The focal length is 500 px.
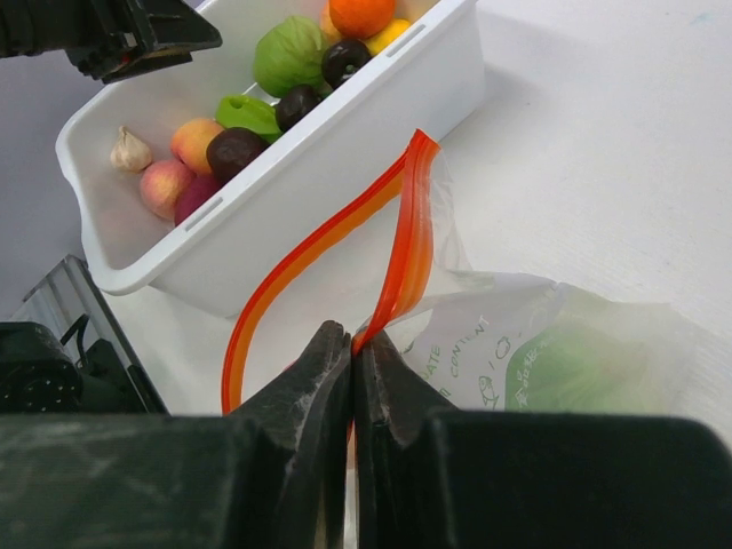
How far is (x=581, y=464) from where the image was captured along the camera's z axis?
33 millimetres

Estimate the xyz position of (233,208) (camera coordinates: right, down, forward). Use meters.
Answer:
(-0.102, -0.051, 0.379)

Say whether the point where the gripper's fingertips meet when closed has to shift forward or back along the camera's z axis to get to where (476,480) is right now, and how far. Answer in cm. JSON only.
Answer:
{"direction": "back", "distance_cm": 11.6}

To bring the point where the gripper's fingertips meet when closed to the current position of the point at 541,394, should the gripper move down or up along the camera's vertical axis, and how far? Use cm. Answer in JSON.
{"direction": "down", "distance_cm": 6.5}

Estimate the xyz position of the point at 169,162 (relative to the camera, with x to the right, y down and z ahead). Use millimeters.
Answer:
(-236, -134, 588)

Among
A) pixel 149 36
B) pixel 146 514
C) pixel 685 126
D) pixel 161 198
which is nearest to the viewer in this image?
pixel 146 514

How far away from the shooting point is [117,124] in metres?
0.561

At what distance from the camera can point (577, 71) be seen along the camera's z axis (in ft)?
1.596

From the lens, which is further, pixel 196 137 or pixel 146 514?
pixel 196 137

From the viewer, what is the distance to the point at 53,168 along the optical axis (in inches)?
25.29

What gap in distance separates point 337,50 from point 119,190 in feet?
0.942

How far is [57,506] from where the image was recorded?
0.031 meters

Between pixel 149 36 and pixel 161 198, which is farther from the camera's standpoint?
pixel 161 198

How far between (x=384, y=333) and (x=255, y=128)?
1.682 feet

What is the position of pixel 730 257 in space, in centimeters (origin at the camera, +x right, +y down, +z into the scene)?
(26.5, -1.2, 35.7)

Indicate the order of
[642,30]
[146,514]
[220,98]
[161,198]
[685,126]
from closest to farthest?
1. [146,514]
2. [685,126]
3. [642,30]
4. [161,198]
5. [220,98]

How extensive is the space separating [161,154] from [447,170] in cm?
35.7

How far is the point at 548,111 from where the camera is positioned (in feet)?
1.572

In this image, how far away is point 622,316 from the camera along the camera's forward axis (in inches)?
14.48

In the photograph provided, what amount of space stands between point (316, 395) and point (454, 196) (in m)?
0.411

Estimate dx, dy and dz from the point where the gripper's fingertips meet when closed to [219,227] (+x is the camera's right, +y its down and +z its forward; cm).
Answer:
(-11.4, -5.6, 24.7)

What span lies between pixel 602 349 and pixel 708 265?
0.333 feet

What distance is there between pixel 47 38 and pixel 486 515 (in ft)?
1.360

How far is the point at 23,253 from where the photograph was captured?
0.675 metres

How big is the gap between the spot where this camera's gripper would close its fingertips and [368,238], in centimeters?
34.9

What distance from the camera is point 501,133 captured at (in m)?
0.491

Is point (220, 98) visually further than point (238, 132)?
Yes
